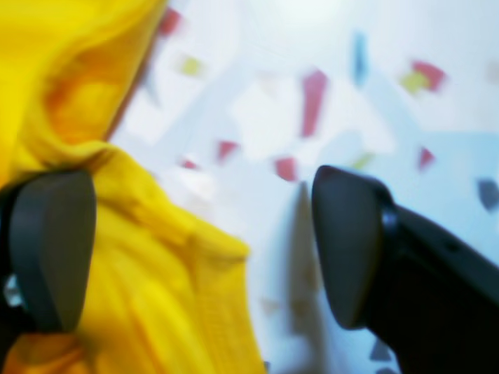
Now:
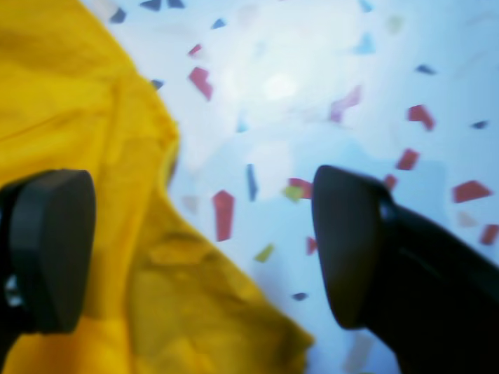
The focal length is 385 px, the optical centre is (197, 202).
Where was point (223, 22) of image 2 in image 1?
out of view
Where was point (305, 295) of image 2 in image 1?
hidden
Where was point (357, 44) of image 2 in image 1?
out of view
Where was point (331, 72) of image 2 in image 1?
out of view
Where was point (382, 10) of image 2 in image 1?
out of view
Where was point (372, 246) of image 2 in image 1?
on the gripper
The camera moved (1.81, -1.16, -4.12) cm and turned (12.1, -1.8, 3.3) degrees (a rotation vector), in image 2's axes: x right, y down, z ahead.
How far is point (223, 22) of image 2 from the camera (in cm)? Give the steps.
Match in image 1: out of view, so can't triangulate
Estimated depth ~ 16.5 cm
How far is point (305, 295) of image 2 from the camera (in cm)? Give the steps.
Match in image 1: hidden, so can't triangulate
Estimated depth ~ 15.5 cm
